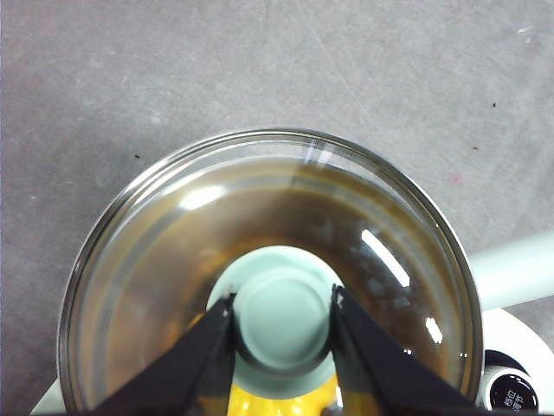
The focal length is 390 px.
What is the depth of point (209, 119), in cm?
34.8
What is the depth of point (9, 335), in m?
0.281
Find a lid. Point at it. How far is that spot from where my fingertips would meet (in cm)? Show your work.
Where the fingertips would meet: pixel (286, 302), depth ≈ 12.3 cm
Lid: pixel (231, 195), depth ≈ 16.8 cm
Forward = object depth - fingertip depth = 16.8 - 12.3 = 4.5 cm
Right of the fingertips ≈ -2.3 cm
Down from the fingertips ≈ -3.5 cm
Distance = √(forward² + right² + down²) = √(4.5² + (-2.3)² + (-3.5)²) = 6.1 cm
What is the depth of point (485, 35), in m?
0.393
